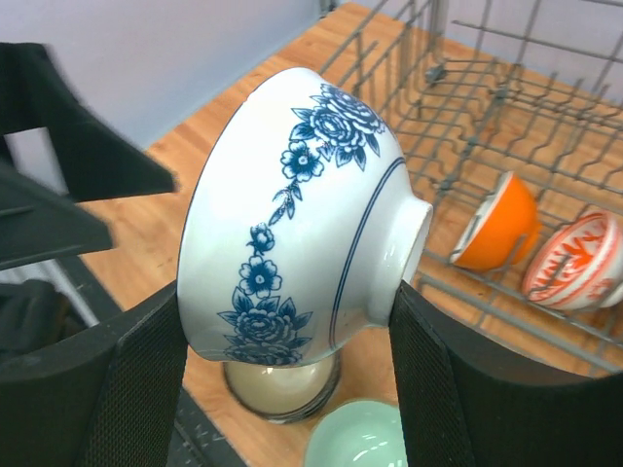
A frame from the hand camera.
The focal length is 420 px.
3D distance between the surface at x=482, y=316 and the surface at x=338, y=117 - 409 millimeters
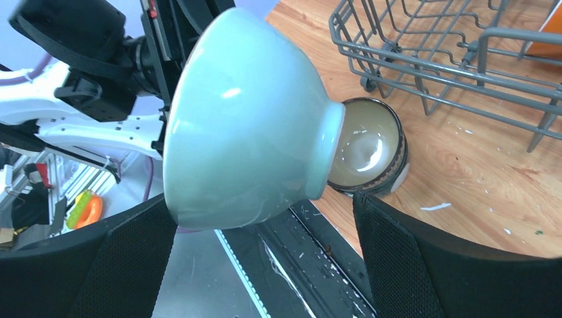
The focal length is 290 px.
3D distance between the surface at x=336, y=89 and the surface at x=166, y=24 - 346 millimeters
